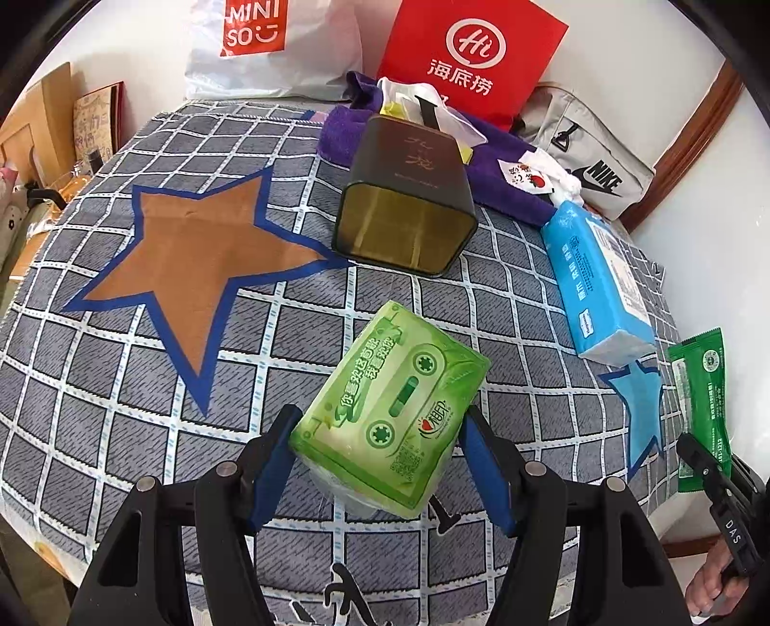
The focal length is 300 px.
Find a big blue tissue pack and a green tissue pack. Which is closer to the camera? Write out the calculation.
Big blue tissue pack: at (608, 320), depth ~ 18.5 cm
Green tissue pack: at (378, 431), depth ~ 10.1 cm
Compare the depths: 10.1 < 18.5
Closer: green tissue pack
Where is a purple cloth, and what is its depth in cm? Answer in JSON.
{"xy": [343, 129], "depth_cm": 21.3}
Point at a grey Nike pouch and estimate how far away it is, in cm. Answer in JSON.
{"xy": [559, 124], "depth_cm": 33.5}
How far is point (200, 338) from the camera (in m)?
0.14
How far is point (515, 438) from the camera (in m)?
0.17
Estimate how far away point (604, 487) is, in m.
0.06
